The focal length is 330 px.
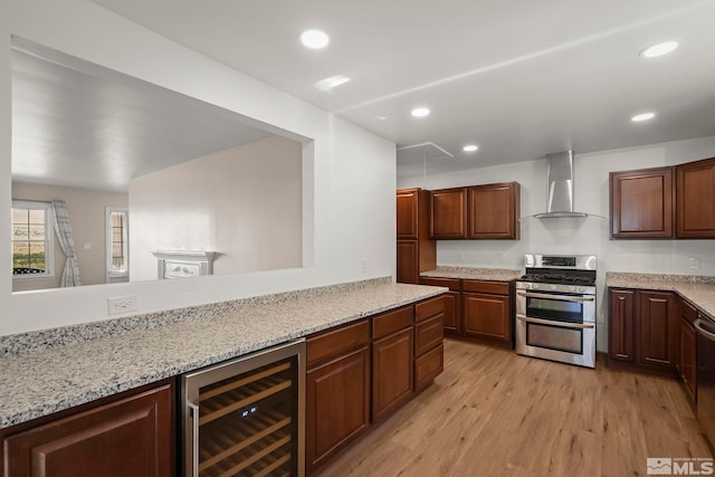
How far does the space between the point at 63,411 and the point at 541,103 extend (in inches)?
129

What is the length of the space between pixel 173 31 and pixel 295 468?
237 cm

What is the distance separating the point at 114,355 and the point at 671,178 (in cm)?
481

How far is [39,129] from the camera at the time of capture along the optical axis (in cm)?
348

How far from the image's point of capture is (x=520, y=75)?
2207 millimetres

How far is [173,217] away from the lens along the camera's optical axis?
5277mm

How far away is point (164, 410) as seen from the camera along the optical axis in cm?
122

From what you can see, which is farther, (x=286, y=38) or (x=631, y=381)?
(x=631, y=381)

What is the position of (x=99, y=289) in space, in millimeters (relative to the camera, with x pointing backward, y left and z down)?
(-1604, 1235, 246)

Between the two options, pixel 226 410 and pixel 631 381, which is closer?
pixel 226 410

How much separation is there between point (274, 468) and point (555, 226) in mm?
4303

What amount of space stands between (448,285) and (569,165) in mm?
2094

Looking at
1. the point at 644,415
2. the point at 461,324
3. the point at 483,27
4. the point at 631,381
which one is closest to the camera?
the point at 483,27

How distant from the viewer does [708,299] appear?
2.58 meters

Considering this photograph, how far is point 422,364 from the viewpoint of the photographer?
2.83 m

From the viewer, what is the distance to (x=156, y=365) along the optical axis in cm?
123

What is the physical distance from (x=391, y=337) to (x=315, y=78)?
190 cm

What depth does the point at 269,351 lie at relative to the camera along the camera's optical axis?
1548mm

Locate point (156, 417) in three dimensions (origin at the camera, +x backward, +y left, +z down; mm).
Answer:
(-1201, 720, 642)

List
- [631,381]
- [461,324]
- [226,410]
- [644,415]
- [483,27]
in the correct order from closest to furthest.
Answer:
1. [226,410]
2. [483,27]
3. [644,415]
4. [631,381]
5. [461,324]

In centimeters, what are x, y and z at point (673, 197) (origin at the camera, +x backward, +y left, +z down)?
(-343, -323, -42)

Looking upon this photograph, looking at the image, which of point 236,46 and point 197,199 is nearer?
point 236,46

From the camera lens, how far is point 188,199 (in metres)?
4.96
